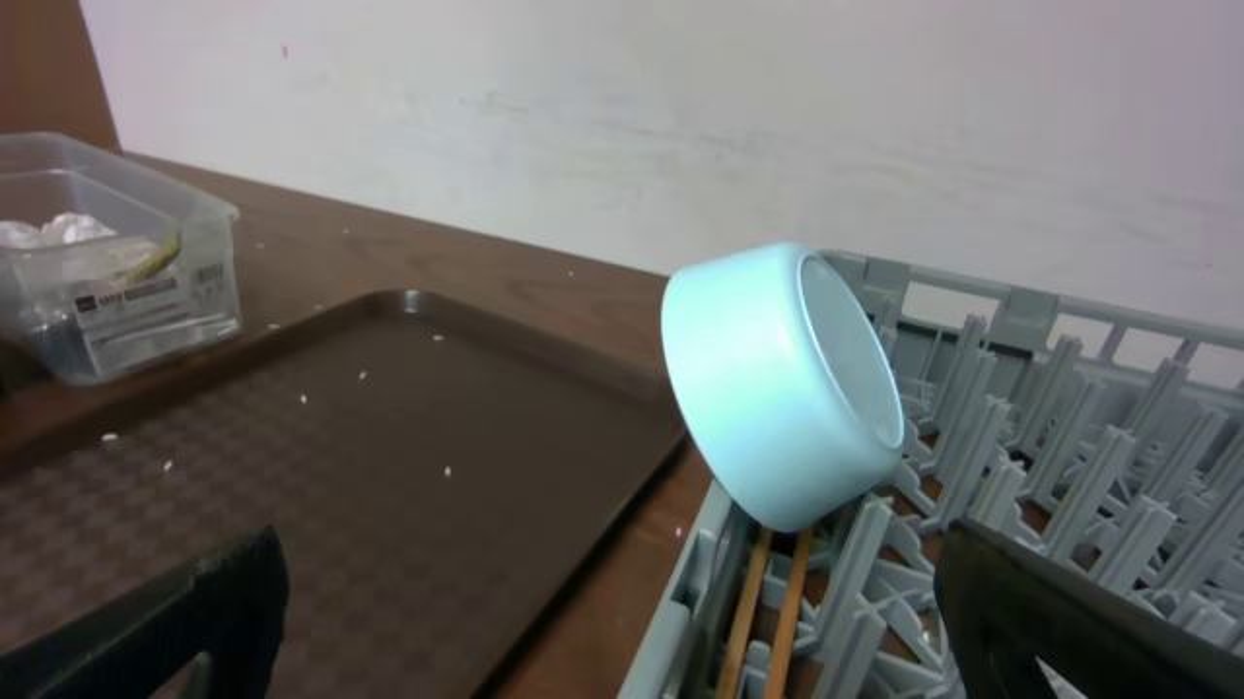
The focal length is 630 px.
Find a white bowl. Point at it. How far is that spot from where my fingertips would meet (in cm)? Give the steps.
Where the fingertips would meet: at (614, 578), depth ≈ 9.5 cm
White bowl: at (774, 358), depth ≈ 21.2 cm
Ahead = object depth − fingertip depth = 21.2 − 9.5 = 11.7 cm
Right of the fingertips ≈ 5.3 cm
Down from the fingertips ≈ -3.1 cm
Total distance = √(ahead² + right² + down²) = √(11.7² + 5.3² + (-3.1)²) = 13.2 cm
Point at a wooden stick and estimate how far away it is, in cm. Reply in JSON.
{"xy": [731, 666], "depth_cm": 24.8}
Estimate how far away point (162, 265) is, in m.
0.406
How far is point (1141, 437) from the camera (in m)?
0.391
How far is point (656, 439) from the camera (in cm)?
40.6
